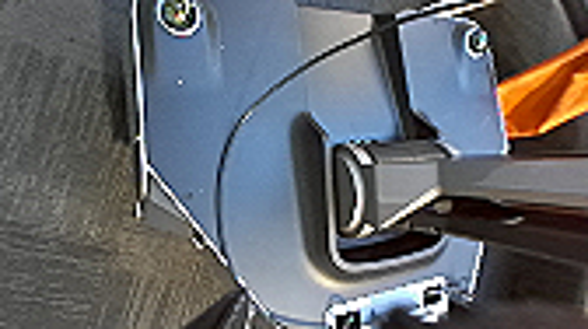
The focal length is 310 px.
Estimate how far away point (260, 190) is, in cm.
43.4
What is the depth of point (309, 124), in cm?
46.3
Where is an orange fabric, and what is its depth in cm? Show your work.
Position in the image: (540, 96)
Opposite edges: (538, 69), (565, 121)
Span in the image = √((565 − 538)² + (121 − 69)²) = 59 px
Real span ≈ 15.0 cm
Distance = focal length × real span ÷ span in the image = 310 × 15.0 ÷ 59 = 78.8 cm
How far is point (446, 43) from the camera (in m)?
0.591
